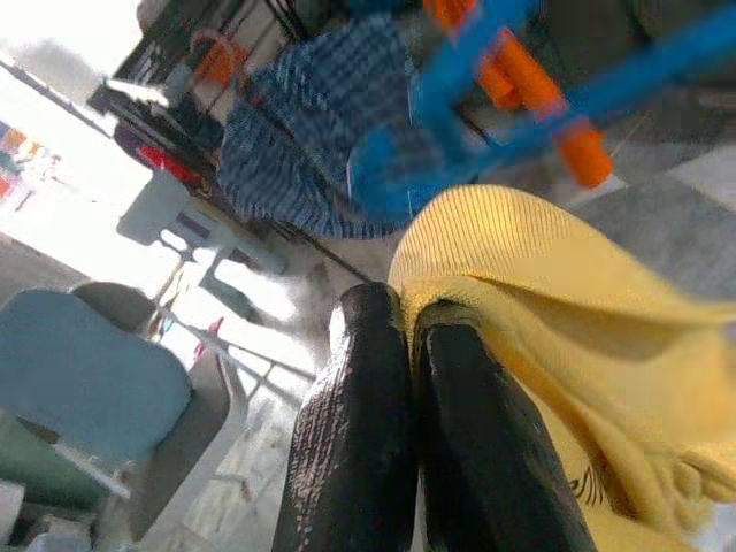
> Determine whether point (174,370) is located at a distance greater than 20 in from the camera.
yes
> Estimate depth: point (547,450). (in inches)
2.4 in
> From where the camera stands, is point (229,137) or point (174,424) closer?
point (229,137)
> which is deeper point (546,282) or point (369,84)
point (369,84)
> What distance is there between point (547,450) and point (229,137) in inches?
29.3 in
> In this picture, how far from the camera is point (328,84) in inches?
26.1 in
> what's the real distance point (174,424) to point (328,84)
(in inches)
29.1 in
